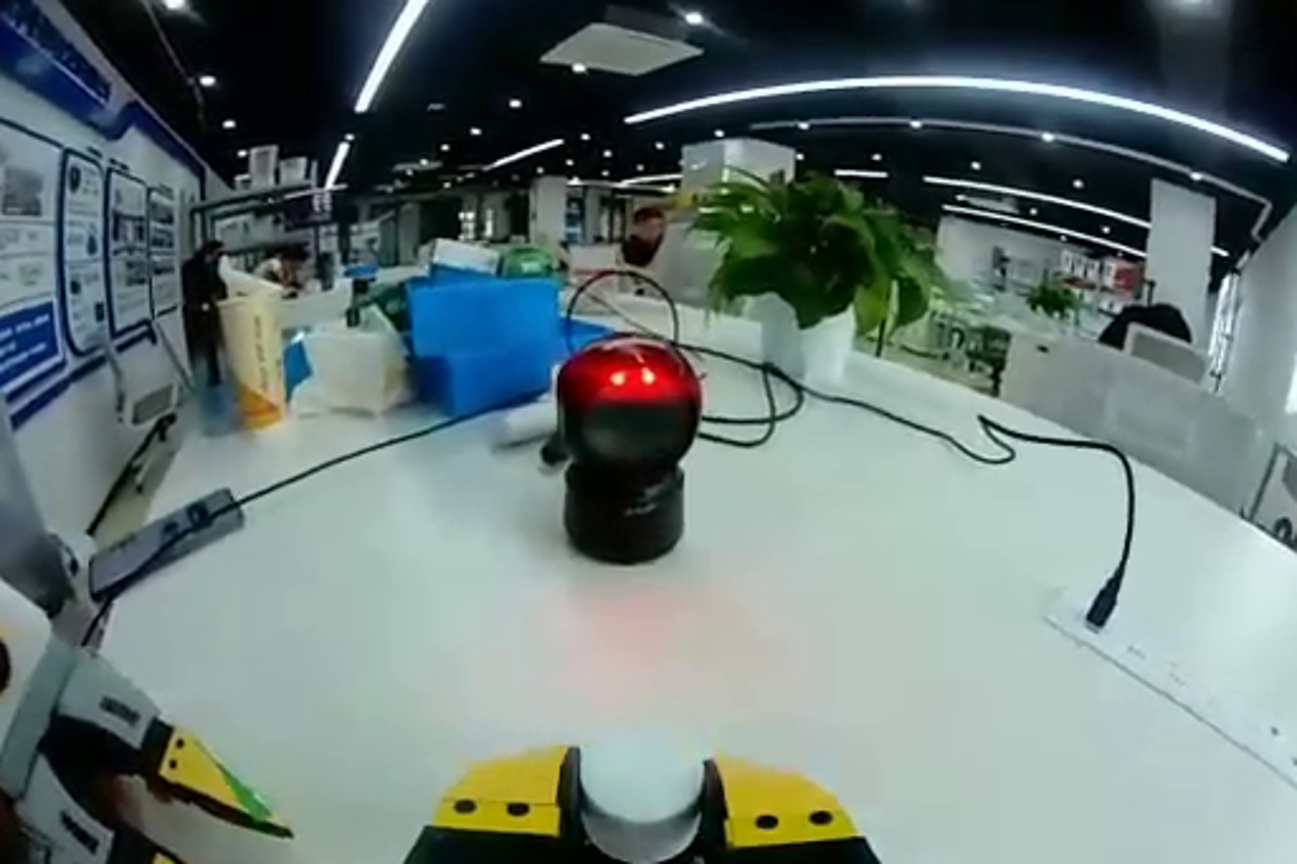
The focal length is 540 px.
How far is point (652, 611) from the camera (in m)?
0.302
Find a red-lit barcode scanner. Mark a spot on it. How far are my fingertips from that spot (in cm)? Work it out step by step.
Where the fingertips would meet: at (705, 717), depth ≈ 12.8 cm
Red-lit barcode scanner: at (626, 449), depth ≈ 31.0 cm
Forward = object depth − fingertip depth = 31.0 − 12.8 = 18.2 cm
Right of the fingertips ≈ -3.1 cm
Down from the fingertips ≈ -8.4 cm
Straight-line distance = √(forward² + right² + down²) = √(18.2² + (-3.1)² + (-8.4)²) = 20.3 cm
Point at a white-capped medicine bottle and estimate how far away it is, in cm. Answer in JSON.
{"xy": [642, 847], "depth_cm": 8.7}
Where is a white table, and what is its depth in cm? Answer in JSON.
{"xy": [890, 634], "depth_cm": 28.9}
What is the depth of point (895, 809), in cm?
18.7
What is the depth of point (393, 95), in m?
3.630
